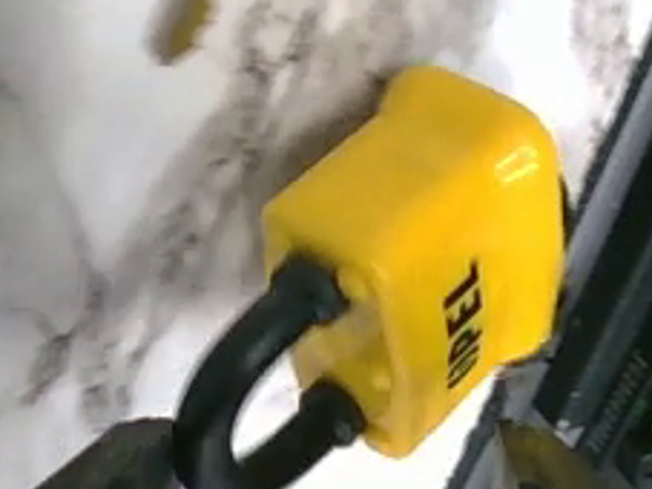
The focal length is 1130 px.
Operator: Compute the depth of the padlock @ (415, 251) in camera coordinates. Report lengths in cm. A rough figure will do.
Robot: About 14 centimeters from the camera.
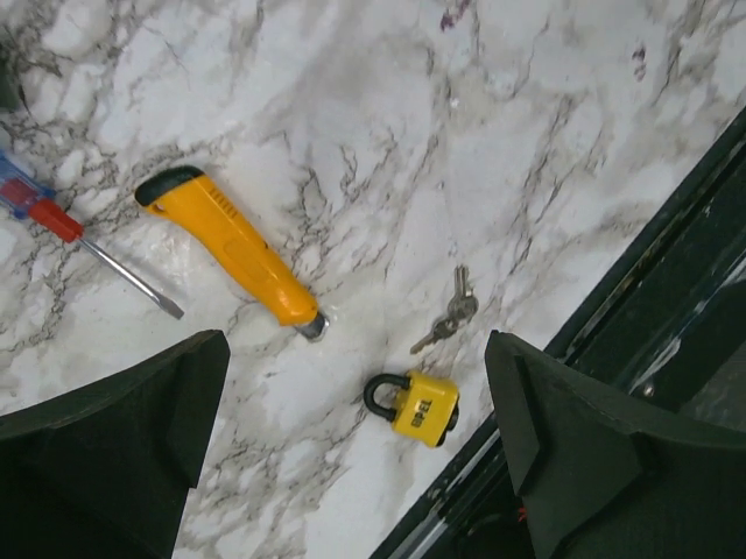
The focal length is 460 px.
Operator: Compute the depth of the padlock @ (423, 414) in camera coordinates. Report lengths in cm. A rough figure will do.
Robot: About 32 centimeters from the camera.
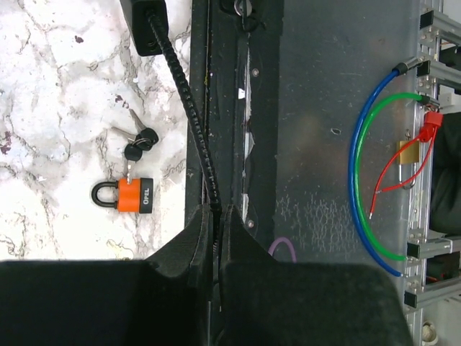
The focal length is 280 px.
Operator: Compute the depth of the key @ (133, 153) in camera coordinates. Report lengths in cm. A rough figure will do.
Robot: About 36 centimeters from the camera.
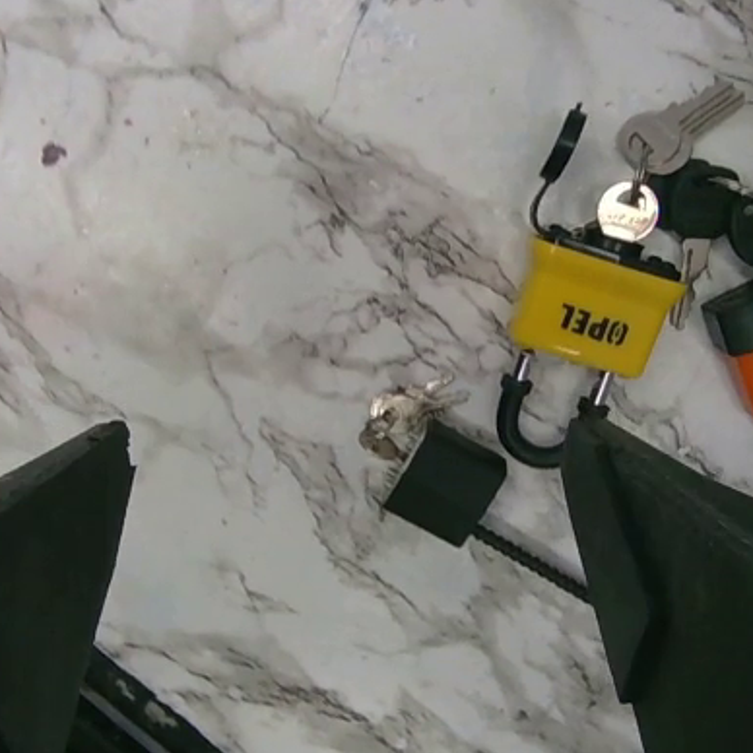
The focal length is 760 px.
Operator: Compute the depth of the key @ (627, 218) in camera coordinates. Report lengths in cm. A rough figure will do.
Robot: About 24 centimeters from the camera.
